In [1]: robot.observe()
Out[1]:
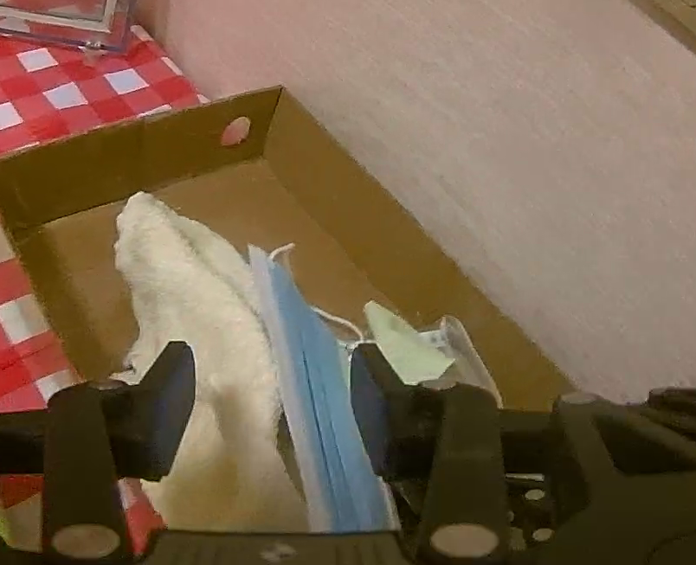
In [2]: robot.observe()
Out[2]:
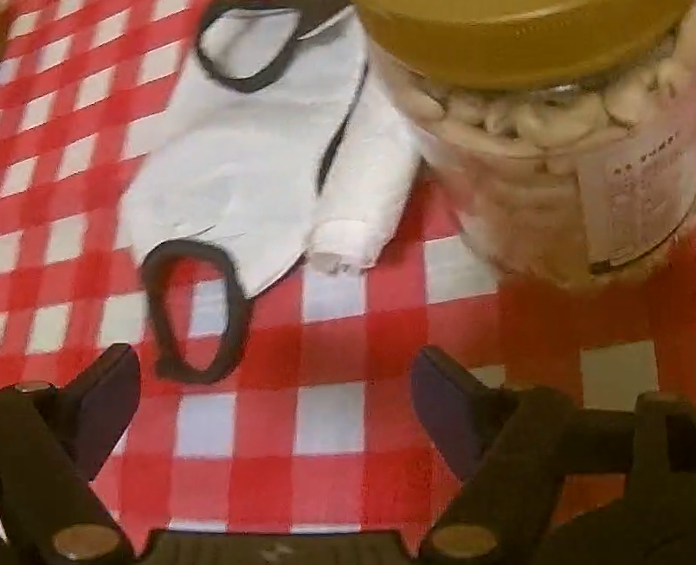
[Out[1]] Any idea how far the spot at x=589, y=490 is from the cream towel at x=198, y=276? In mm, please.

Approximately 227 mm

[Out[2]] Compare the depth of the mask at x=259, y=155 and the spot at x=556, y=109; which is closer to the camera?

The spot at x=556, y=109

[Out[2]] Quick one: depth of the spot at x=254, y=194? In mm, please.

Approximately 258 mm

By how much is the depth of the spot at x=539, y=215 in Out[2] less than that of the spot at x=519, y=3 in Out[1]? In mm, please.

129 mm

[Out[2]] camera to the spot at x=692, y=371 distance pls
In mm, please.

Approximately 186 mm

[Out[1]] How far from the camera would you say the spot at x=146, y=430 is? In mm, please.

Approximately 93 mm

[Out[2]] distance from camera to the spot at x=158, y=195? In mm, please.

Approximately 275 mm

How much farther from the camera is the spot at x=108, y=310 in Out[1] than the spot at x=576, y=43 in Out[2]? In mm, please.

228 mm

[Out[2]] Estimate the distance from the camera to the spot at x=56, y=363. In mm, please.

Approximately 279 mm

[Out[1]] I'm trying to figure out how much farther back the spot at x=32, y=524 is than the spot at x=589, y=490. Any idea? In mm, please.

Approximately 179 mm

